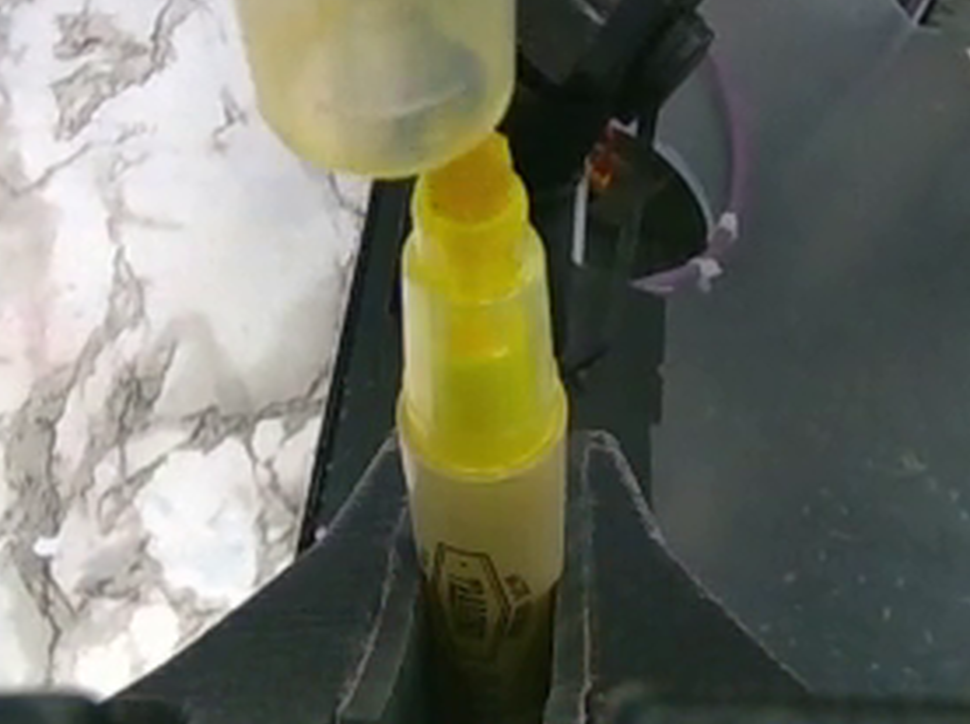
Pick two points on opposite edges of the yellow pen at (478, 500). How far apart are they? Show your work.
Actual size ≈ 1.1 cm
Endpoints: (412, 508), (565, 490)
Apparent size = √((565 - 412)² + (508 - 490)²) = 154 px
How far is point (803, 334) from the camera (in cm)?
60.7
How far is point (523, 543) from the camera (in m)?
0.10
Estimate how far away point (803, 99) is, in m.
0.72
